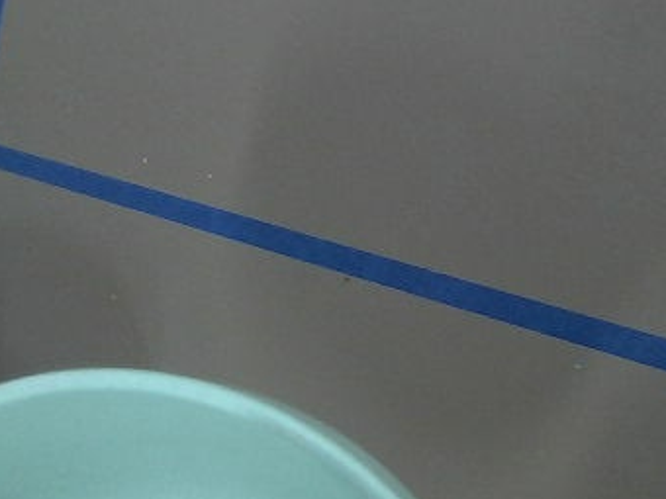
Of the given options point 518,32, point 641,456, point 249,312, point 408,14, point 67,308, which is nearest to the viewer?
point 641,456

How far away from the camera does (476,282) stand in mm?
308

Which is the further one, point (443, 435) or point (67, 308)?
point (67, 308)

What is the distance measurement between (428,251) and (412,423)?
6.1 centimetres

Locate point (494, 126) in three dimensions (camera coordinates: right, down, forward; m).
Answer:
(0.055, -0.042, 0.308)

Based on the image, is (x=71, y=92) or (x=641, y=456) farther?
(x=71, y=92)

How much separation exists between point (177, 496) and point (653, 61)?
0.647ft

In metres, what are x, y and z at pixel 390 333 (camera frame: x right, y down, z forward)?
(0.021, 0.030, 0.323)

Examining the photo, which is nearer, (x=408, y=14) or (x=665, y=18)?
(x=665, y=18)

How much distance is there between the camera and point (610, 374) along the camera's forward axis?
0.285 metres

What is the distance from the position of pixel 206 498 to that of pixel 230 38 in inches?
8.46

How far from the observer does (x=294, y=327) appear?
0.342 meters

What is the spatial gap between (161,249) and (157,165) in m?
0.034

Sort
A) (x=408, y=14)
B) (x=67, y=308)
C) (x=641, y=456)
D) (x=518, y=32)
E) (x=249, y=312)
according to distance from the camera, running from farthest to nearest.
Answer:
(x=67, y=308) > (x=249, y=312) > (x=408, y=14) > (x=518, y=32) > (x=641, y=456)

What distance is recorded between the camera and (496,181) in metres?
0.306

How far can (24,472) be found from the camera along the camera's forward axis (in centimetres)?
18.9

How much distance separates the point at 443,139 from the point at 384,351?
0.078 metres

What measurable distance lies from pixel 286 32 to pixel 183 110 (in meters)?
0.054

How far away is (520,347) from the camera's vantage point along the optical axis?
300mm

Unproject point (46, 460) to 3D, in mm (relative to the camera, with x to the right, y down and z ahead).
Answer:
(-57, 43, 188)

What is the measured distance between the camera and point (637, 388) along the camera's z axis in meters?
0.280

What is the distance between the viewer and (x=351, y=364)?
1.081 ft

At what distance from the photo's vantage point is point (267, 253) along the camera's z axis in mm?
350
